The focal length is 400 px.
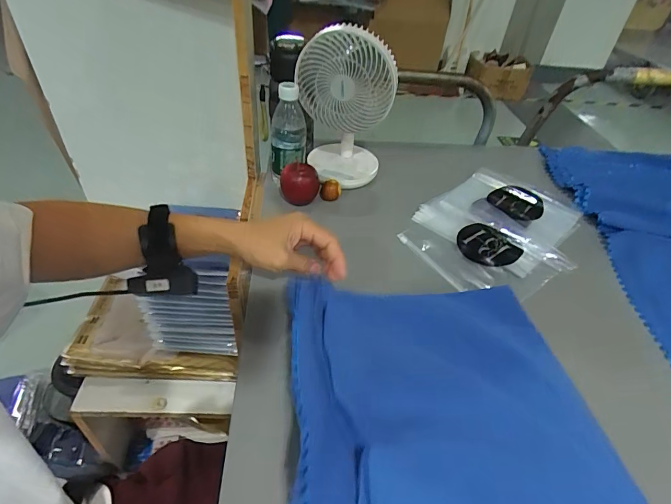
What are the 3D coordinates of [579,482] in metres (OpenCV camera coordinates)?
(0.206, 0.194, 0.336)

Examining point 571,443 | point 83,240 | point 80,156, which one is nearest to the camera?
point 571,443

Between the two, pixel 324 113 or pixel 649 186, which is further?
pixel 649 186

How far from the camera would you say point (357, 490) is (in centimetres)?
31.9

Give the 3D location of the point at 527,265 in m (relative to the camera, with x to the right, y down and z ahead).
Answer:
(0.281, 0.020, 0.585)

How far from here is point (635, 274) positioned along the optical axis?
1.961 feet

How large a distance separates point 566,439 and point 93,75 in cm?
83.7

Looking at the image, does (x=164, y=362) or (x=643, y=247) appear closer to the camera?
(x=643, y=247)

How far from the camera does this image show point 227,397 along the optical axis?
2.656 ft

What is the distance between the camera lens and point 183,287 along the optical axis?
0.440m

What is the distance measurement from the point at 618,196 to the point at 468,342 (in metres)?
0.531

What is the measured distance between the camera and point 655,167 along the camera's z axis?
84.8cm

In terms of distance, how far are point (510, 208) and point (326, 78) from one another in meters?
0.392

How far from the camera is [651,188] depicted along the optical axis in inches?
31.12

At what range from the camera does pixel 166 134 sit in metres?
0.731

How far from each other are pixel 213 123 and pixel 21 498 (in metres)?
0.580

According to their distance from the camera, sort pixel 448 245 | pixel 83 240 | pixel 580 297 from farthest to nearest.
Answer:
1. pixel 448 245
2. pixel 580 297
3. pixel 83 240

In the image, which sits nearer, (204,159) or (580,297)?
(580,297)

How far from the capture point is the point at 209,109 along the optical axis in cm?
68.3

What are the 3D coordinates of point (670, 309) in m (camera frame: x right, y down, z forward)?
(0.465, 0.079, 0.553)

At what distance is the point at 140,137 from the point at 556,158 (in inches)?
32.82

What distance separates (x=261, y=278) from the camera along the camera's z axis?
563 mm

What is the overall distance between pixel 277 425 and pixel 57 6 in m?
0.667
